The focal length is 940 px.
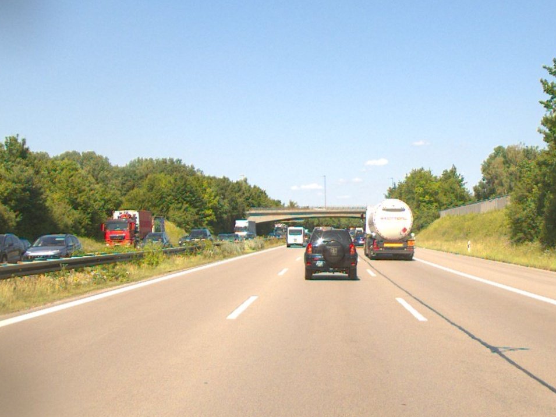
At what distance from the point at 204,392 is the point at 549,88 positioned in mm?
46098

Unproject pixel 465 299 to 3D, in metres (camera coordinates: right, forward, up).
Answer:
(4.46, 22.15, -2.07)

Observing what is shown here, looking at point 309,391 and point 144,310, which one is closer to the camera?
point 309,391

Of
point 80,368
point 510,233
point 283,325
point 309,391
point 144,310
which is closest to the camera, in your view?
point 309,391

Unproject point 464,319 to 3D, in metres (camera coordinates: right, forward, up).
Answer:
(3.41, 16.98, -1.94)

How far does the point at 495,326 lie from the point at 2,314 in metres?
9.07

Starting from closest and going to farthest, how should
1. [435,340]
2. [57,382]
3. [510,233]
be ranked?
[57,382] → [435,340] → [510,233]

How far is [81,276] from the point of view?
26.9m

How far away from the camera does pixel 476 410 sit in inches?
320

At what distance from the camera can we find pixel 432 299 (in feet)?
72.7

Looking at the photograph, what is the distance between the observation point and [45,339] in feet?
44.7

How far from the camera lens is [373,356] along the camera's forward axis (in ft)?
38.0

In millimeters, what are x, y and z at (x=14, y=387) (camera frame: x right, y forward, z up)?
(-2626, 9542, -1703)

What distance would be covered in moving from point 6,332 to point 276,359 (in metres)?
5.13

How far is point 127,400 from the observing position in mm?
8660

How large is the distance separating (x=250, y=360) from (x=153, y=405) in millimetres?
3092

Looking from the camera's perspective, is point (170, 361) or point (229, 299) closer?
point (170, 361)

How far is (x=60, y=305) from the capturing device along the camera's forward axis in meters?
19.8

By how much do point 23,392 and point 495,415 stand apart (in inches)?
176

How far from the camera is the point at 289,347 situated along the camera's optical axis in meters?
12.6

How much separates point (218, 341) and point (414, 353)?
117 inches

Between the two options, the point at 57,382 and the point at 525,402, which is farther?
the point at 57,382

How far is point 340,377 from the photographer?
9.95m
